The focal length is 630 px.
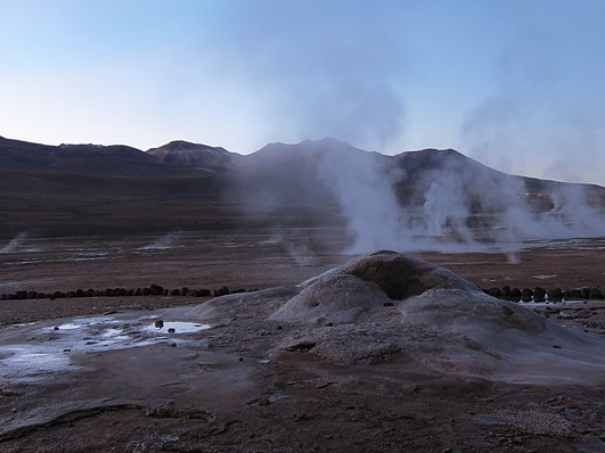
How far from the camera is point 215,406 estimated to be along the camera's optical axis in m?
4.80

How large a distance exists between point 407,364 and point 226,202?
70.3m

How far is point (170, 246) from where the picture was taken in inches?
1187

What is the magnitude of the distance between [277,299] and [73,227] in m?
35.9

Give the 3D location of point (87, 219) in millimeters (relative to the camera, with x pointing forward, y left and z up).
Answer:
(47816, 15694, 538)

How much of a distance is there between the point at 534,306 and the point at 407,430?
6.80 meters

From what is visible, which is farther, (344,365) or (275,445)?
(344,365)

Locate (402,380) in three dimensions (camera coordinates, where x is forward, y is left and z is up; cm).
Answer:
(526, -85, -130)

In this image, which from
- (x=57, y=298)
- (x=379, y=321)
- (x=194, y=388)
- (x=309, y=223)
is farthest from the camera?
(x=309, y=223)

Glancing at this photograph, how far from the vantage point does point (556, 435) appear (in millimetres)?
3946

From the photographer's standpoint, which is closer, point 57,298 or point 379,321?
point 379,321

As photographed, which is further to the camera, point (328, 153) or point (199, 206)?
point (199, 206)

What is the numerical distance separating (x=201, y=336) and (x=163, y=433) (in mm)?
3246

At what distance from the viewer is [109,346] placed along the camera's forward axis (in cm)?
729

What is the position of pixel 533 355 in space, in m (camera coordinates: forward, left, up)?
(6.00, -2.26, -1.27)

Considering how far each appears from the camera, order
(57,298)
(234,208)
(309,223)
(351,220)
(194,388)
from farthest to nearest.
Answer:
(234,208)
(309,223)
(351,220)
(57,298)
(194,388)

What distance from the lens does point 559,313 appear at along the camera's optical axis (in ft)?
30.7

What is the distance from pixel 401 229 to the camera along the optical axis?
3496cm

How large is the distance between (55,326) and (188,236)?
28.7m

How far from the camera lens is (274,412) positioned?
15.2ft

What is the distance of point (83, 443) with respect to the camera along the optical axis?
427cm

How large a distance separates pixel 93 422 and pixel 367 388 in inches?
81.0

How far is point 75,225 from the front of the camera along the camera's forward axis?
4249 cm
